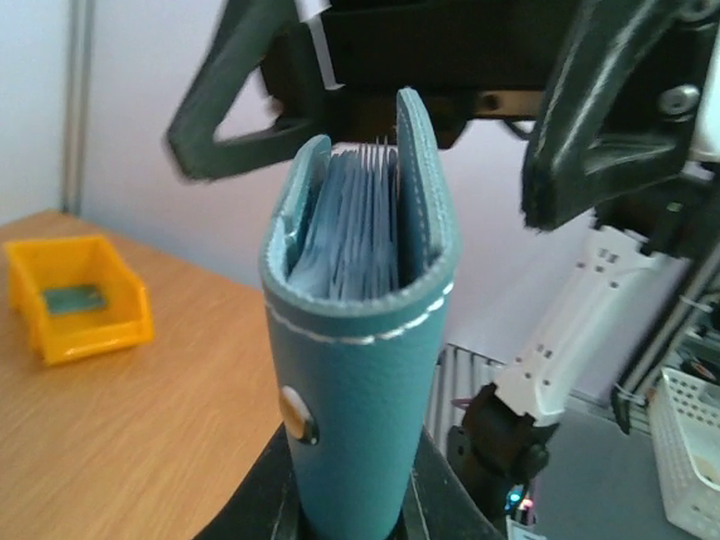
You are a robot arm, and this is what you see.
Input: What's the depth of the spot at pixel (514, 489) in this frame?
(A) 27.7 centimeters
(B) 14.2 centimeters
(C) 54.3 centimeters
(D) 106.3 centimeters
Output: C
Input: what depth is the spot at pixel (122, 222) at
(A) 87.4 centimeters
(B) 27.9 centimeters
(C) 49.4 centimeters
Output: A
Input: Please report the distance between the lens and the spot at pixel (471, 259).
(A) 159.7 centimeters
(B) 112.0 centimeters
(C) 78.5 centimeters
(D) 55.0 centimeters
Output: C
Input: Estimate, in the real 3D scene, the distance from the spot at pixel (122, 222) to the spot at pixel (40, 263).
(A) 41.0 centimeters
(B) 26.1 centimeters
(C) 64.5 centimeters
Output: B
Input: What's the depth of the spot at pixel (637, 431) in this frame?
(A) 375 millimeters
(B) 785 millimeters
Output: B
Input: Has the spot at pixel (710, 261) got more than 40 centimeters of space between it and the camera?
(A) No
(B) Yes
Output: B
